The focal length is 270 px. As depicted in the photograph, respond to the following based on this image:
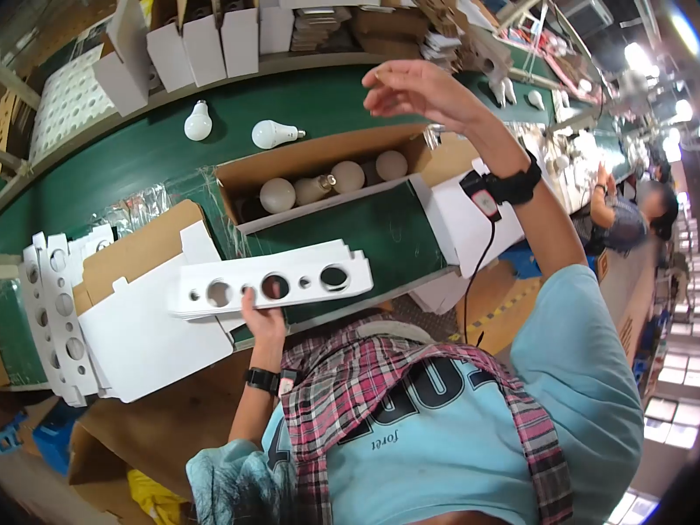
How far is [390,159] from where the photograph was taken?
0.504 m

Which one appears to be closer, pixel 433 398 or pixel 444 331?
pixel 433 398

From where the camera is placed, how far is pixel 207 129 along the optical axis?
0.484m

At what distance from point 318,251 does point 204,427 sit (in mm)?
999

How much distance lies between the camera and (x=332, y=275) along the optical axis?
52.2cm

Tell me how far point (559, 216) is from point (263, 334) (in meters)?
0.474

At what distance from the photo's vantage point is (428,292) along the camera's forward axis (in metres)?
1.355

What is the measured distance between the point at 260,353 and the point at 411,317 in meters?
1.152

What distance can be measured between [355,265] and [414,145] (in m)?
0.266

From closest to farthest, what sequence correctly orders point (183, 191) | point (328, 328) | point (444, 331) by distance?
point (183, 191)
point (328, 328)
point (444, 331)

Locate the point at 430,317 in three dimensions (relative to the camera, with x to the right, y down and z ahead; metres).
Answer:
(0.457, 0.312, 1.468)

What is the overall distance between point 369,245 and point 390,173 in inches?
7.07

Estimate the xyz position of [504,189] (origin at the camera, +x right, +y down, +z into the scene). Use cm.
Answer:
(18.4, -8.4, 27.4)

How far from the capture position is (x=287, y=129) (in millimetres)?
535

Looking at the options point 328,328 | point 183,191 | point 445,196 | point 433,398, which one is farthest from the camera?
point 328,328

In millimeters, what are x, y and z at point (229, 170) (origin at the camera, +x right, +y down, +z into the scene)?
(-172, -132, 344)

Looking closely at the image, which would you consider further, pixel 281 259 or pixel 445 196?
pixel 445 196

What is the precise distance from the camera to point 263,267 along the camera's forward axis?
50.7 centimetres

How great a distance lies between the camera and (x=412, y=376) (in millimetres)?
233

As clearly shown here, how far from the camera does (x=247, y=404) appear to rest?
373 millimetres

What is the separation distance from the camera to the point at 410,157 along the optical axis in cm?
51.0

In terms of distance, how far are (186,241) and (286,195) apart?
0.797ft
